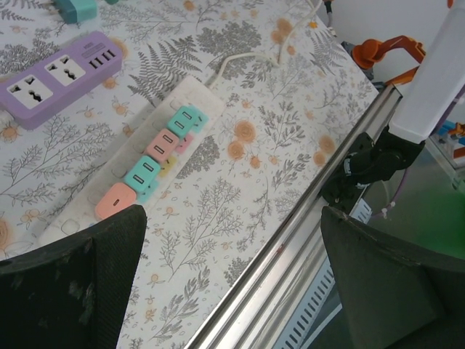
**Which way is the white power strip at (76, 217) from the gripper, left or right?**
left

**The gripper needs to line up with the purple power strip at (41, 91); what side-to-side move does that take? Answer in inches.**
left: 9.0 inches

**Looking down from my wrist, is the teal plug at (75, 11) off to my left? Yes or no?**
yes

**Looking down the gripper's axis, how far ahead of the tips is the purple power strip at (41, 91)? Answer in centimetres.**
20.7 centimetres

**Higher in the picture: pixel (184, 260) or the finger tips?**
the finger tips

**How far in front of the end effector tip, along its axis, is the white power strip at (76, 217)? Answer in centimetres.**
8.3 centimetres

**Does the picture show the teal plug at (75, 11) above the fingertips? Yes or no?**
yes

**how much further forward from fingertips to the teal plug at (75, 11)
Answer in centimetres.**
33.7 centimetres

